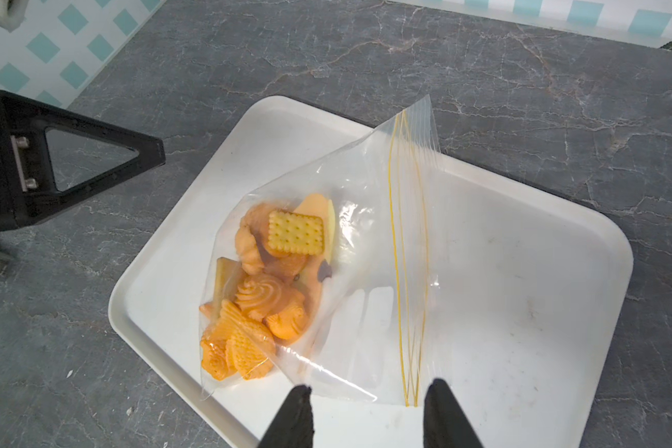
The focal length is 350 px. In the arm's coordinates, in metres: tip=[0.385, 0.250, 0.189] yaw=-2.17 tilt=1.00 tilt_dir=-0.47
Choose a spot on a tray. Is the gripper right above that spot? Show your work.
Tray: pixel (535, 277)
Spot straight below the gripper: (415, 422)
Error right in the picture: about 0.099 m
Error up in the picture: about 0.092 m
Picture right, in the arm's axes = (cos(yaw), sin(yaw)) = (cos(-2.17), sin(-2.17)) = (-0.564, -0.826)
Picture up, in the arm's axes = (-sin(yaw), cos(yaw)) = (0.826, -0.564)
Move = error right * picture right + error up * picture up = 0.099 * (-0.564, -0.826) + 0.092 * (0.826, -0.564) = (0.020, -0.134) m
New position = tip + move = (0.385, 0.250) + (0.020, -0.134) = (0.405, 0.116) m
Distance to move = sqrt(0.020^2 + (-0.134)^2) = 0.135 m
Lined up (within 0.02 m)? 0.135 >= 0.02, so no
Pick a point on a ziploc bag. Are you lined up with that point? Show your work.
Ziploc bag: pixel (321, 281)
Spot straight below the gripper: (415, 422)
Error right in the picture: about -0.075 m
Error up in the picture: about 0.100 m
Picture right, in the arm's axes = (cos(yaw), sin(yaw)) = (cos(-2.17), sin(-2.17)) = (-0.564, -0.826)
Picture up, in the arm's axes = (-sin(yaw), cos(yaw)) = (0.826, -0.564)
Move = error right * picture right + error up * picture up = -0.075 * (-0.564, -0.826) + 0.100 * (0.826, -0.564) = (0.125, 0.006) m
New position = tip + move = (0.385, 0.250) + (0.125, 0.006) = (0.510, 0.256) m
Distance to move = sqrt(0.125^2 + 0.006^2) = 0.125 m
Lined up (within 0.02 m)? 0.125 >= 0.02, so no
